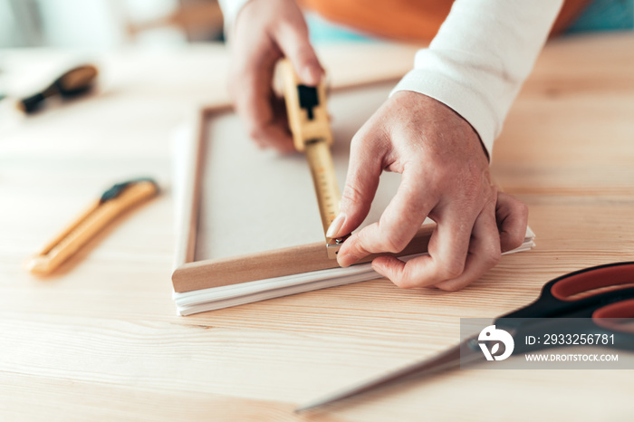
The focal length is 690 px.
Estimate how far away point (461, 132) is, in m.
0.369
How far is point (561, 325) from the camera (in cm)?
33.0
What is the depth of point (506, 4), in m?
0.405
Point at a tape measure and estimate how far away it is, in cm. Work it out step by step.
Location: (313, 144)
Opposite edges: (286, 59), (335, 256)
Size in pixels = sqrt((335 - 286)**2 + (256 - 59)**2) = 203 px
True size ~ 14.5 cm
Distance = focal length * true size / size in pixels = 690 * 14.5 / 203 = 49.3 cm
